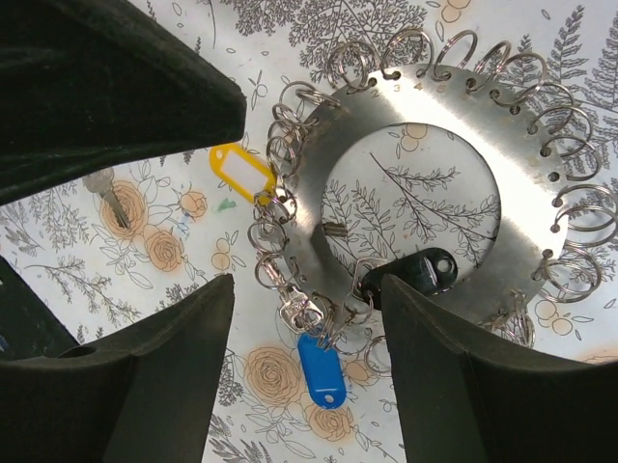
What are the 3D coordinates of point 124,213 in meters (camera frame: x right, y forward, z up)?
(-0.124, 0.252, 0.015)

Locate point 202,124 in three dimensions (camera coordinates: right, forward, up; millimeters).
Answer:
(-22, 78, 23)

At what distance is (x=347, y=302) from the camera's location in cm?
20.4

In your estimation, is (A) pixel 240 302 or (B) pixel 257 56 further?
(A) pixel 240 302

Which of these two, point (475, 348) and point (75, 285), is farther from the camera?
point (75, 285)

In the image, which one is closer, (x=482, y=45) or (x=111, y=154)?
(x=111, y=154)

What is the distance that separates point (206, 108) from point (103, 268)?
0.764ft

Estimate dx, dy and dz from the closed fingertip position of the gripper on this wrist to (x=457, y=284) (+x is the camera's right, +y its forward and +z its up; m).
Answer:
(0.074, 0.037, -0.005)

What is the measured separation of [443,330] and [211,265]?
173 millimetres

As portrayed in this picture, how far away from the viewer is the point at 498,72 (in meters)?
0.169

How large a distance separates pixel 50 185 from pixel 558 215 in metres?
0.188

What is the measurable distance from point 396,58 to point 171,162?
143 millimetres

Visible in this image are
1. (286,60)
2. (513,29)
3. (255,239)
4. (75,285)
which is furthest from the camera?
(75,285)

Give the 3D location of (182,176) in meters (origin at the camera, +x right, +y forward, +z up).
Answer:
(-0.078, 0.233, 0.037)

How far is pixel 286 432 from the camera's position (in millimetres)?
235

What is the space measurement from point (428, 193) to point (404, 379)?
10.2cm

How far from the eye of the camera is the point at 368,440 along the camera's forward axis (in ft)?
0.712

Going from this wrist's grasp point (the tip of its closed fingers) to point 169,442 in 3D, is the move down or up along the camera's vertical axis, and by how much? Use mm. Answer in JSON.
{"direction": "down", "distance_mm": 27}

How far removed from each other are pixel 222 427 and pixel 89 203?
179mm

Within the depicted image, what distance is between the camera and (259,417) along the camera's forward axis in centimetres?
24.0

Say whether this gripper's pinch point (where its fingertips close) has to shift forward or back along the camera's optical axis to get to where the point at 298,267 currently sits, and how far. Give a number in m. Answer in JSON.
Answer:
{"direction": "forward", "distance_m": 0.062}

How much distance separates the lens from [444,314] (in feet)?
0.328

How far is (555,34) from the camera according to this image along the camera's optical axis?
0.160 meters

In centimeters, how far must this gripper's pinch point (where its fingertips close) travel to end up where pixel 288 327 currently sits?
8.2

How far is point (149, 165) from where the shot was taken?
0.240 m

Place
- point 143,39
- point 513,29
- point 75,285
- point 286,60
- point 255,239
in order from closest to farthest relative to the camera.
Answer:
point 143,39 → point 513,29 → point 286,60 → point 255,239 → point 75,285

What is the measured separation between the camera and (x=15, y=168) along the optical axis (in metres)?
0.069
